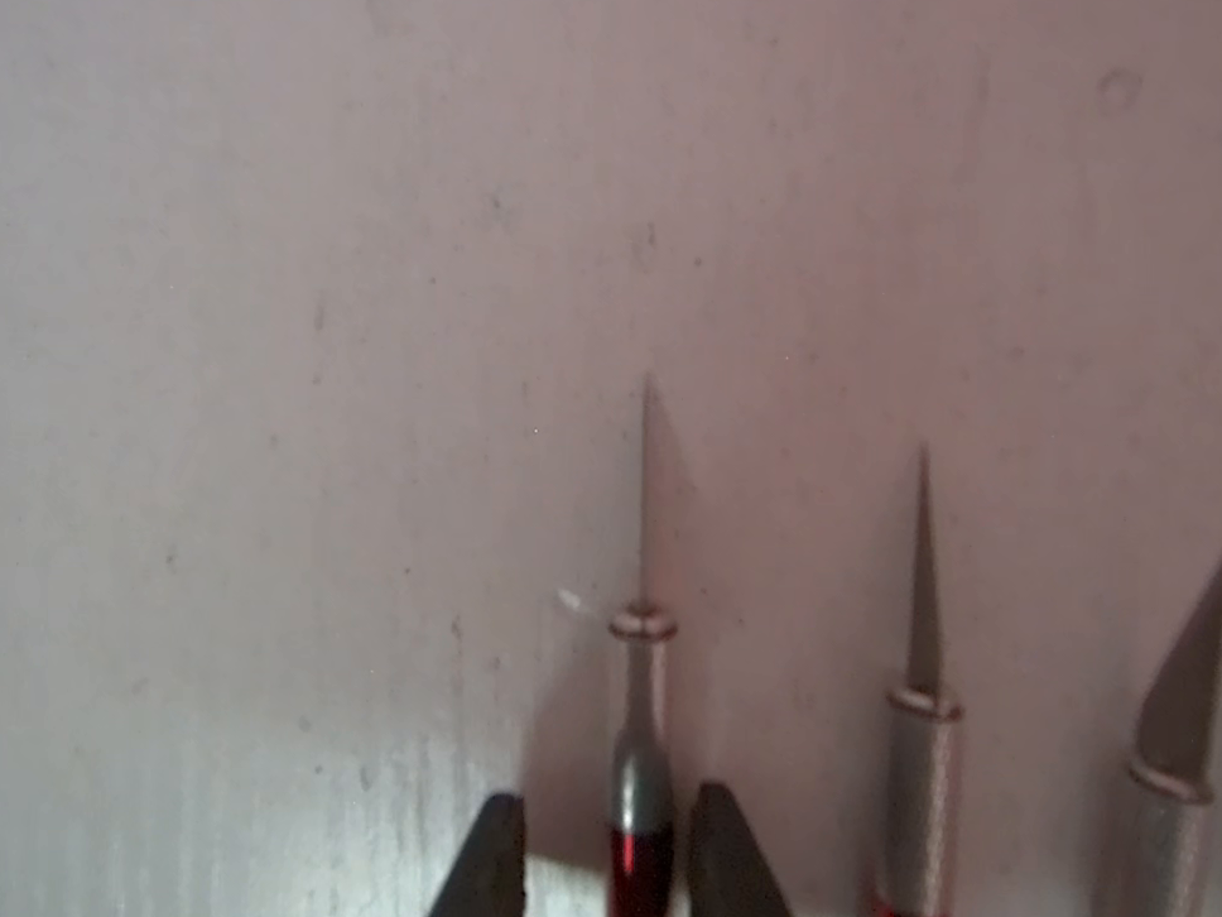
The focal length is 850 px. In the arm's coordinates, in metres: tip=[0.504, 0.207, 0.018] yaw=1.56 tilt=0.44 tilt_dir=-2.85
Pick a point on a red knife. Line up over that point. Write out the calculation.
Red knife: at (639, 896)
Where the gripper would land: (620, 825)
Error right in the picture ≈ 0.002 m
Error up in the picture ≈ -0.008 m
Picture right, in the arm's axes = (cos(yaw), sin(yaw)) = (cos(1.56), sin(1.56)) = (0.011, 1.000)
Picture up, in the arm's axes = (-sin(yaw), cos(yaw)) = (-1.000, 0.011)
Move = error right × picture right + error up × picture up = 0.002 × (0.011, 1.000) + (-0.008) × (-1.000, 0.011) = (0.008, 0.002) m
Goal = tip + move = (0.504, 0.207) + (0.008, 0.002) = (0.512, 0.209) m
Length of the move = √(0.008² + 0.002²) = 0.008 m
Lined up to begin with (within 0.02 m)? 0.008 < 0.02, so yes
